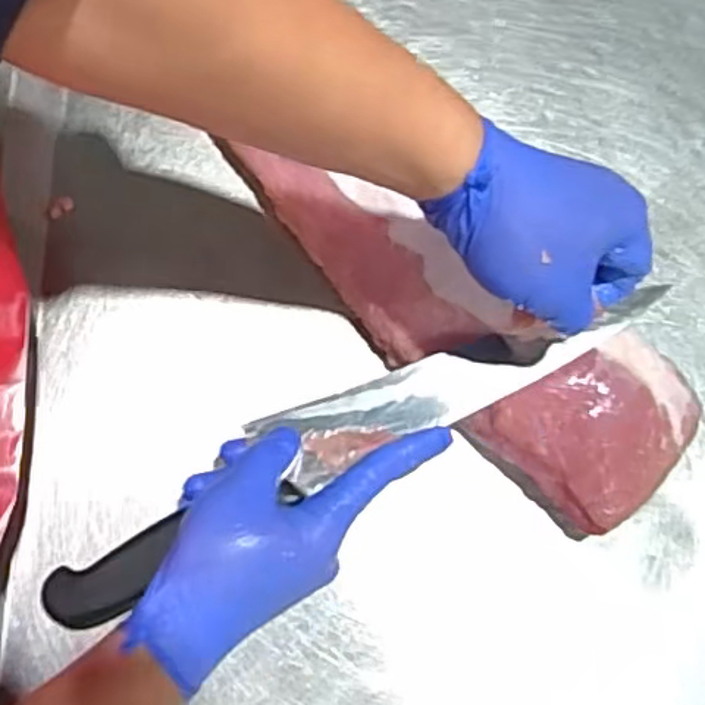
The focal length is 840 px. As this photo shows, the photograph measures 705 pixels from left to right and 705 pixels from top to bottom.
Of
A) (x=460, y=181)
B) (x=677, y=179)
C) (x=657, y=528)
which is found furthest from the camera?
(x=677, y=179)

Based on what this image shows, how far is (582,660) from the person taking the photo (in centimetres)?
46.9

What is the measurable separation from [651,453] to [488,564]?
0.112 m

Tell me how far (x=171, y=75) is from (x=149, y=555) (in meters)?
0.241

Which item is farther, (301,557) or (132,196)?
(132,196)

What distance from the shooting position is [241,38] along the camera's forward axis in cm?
29.8

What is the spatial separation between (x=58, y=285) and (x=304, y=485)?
20.5 cm

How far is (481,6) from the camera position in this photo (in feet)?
1.885

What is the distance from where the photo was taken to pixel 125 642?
37.1cm

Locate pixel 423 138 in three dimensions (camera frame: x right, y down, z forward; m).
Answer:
(0.028, -0.085, 0.334)

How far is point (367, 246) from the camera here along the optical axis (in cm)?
47.9

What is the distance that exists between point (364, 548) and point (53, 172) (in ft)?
0.981

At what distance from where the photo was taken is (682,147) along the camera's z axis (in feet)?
1.806

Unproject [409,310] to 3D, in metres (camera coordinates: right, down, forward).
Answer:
(0.032, -0.024, 0.472)

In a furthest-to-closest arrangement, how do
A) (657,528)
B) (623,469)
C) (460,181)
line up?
(657,528) → (623,469) → (460,181)

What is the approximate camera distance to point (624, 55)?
566 millimetres

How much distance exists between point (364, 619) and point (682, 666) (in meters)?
0.176

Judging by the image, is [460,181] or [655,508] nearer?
[460,181]

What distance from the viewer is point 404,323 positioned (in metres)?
0.473

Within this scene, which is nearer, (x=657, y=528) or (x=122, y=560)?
(x=122, y=560)

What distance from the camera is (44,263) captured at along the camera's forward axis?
1.680ft

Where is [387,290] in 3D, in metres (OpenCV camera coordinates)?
(0.020, -0.035, 0.475)
